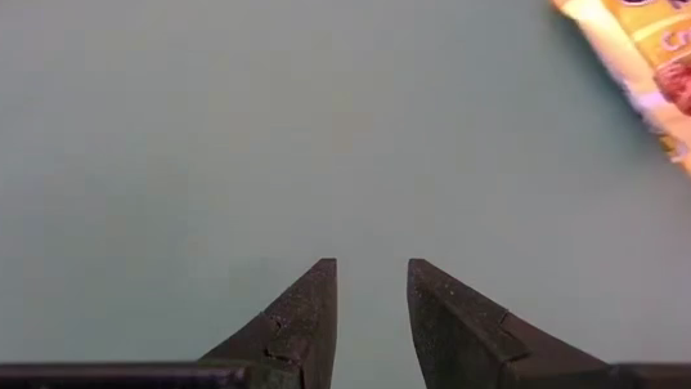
front-most of point (209, 144), point (604, 164): point (209, 144)
point (188, 81) camera range: 13.7 cm
point (619, 220) or point (458, 372) nearer camera: point (458, 372)
true distance point (619, 220) to point (458, 372): 17.8 cm
farther target (point (276, 30), point (471, 36)): point (471, 36)
point (471, 36) / point (276, 30) distance: 9.0 cm
point (209, 144) to point (188, 81) straight line: 2.2 cm
